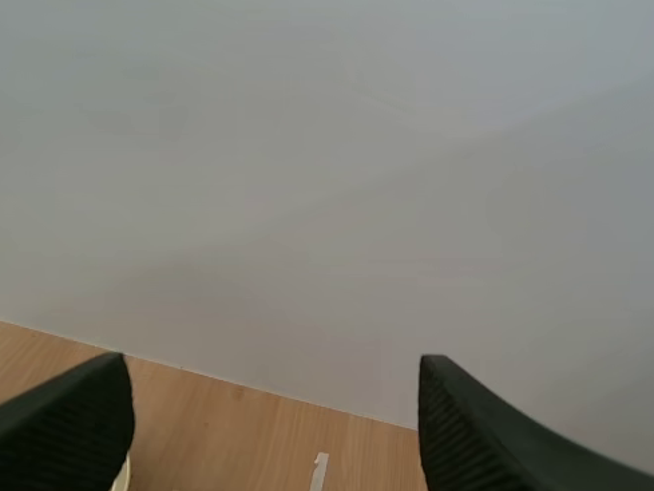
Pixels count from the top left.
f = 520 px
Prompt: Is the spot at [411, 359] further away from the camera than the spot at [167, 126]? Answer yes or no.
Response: yes

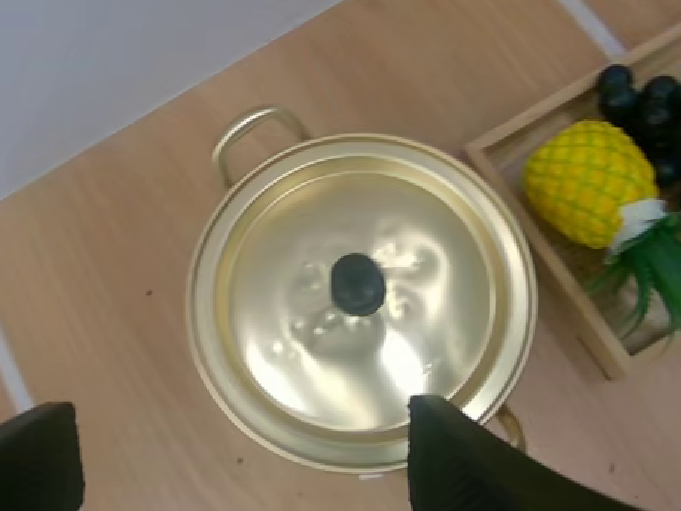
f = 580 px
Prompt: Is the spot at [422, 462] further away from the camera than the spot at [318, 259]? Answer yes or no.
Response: no

